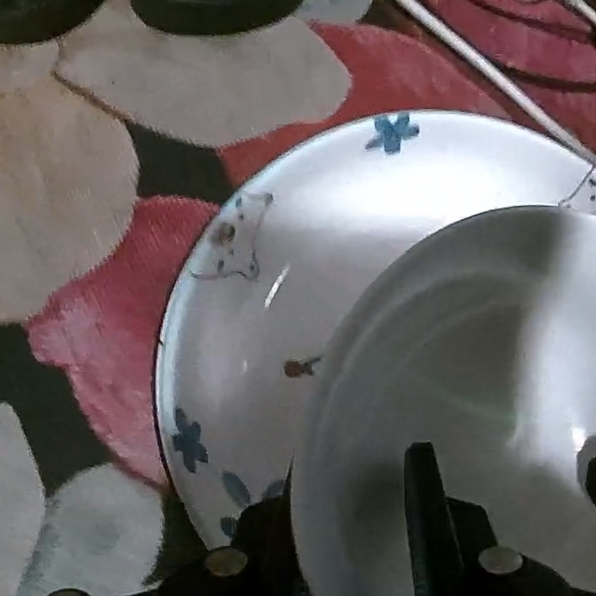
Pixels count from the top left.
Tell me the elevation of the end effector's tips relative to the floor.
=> around 6.6 centimetres
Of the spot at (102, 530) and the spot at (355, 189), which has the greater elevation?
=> the spot at (355, 189)
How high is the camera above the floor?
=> around 19.6 centimetres
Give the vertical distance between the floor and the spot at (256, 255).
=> around 4.1 centimetres
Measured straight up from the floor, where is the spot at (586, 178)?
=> around 6.0 centimetres
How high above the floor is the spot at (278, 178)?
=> around 5.4 centimetres
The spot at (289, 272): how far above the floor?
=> around 3.3 centimetres
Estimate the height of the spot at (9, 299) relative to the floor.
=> around 0.0 centimetres
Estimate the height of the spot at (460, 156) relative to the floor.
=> around 5.0 centimetres
